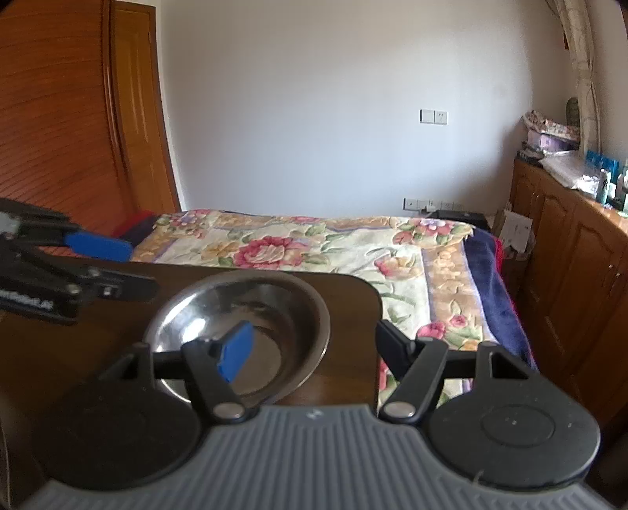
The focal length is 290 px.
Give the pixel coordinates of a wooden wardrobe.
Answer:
[59, 117]

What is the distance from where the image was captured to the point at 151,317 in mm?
243

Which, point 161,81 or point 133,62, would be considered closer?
point 133,62

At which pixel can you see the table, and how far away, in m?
(345, 314), 0.234 m

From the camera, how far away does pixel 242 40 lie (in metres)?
1.52

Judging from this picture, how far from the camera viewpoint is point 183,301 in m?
0.18

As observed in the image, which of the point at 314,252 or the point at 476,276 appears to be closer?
the point at 476,276

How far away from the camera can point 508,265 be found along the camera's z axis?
1.39 metres

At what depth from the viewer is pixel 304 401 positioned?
16.8cm

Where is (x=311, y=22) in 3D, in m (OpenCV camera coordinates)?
(-0.038, -1.483, 1.383)

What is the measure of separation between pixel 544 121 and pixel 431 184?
887 mm

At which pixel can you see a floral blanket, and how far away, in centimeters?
(314, 251), 106.1 centimeters

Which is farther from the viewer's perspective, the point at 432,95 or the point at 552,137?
the point at 432,95

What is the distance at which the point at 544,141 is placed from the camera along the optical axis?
1162 millimetres

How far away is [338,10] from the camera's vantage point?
130.6cm

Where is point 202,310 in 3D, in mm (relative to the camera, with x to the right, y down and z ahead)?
(-81, 37, 190)

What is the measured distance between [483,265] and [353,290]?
83.5 centimetres

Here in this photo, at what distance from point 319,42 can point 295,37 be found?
164mm

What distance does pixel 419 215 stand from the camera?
189.0 cm

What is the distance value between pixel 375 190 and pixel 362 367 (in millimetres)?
1811
